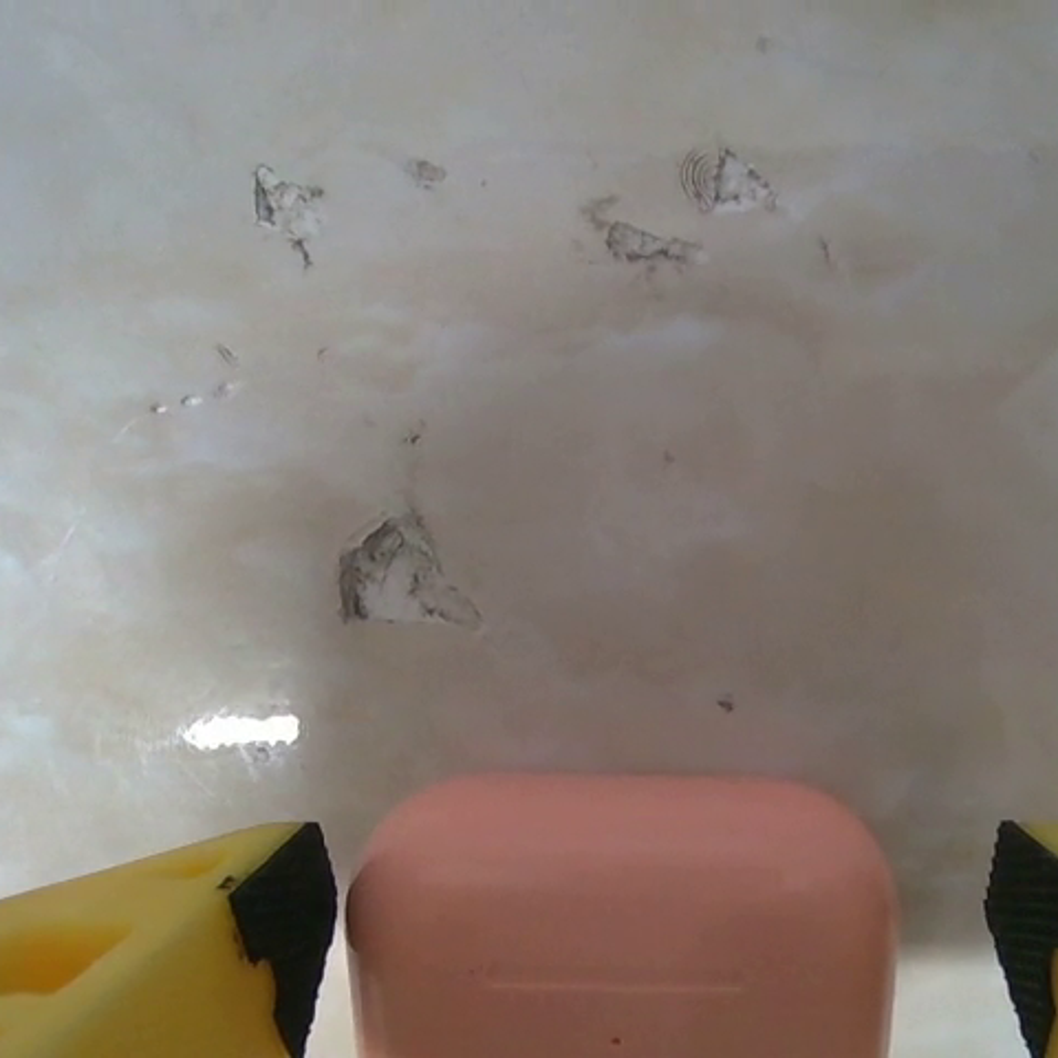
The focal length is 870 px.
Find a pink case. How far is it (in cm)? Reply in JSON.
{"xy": [538, 915], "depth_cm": 8.4}
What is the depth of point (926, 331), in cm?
9.3
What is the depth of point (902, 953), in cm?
10.6
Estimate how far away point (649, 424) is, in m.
0.095
